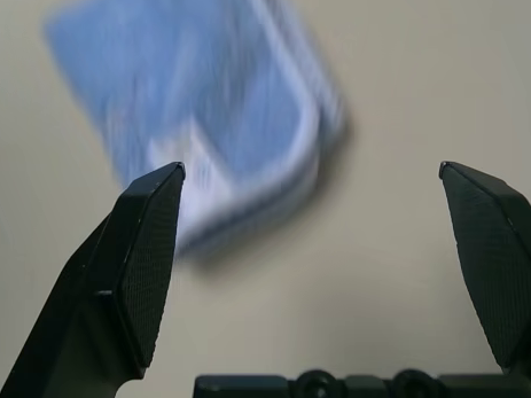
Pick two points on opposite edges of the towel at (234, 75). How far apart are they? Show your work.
Actual span ≈ 13.8 cm
Edge pixels: (109, 153), (307, 31)
Apparent span = √((307 − 109)² + (153 − 31)²) = 233 px
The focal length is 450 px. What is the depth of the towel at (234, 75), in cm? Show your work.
Depth = focal length × actual span ÷ apparent span = 450 × 13.8 ÷ 233 = 26.7 cm
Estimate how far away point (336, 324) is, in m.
0.230
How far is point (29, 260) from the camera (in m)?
0.253
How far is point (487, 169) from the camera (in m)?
0.245
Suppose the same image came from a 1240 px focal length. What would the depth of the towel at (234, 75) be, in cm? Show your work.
Depth = focal length × actual span ÷ apparent span = 1240 × 13.8 ÷ 233 = 73.4 cm
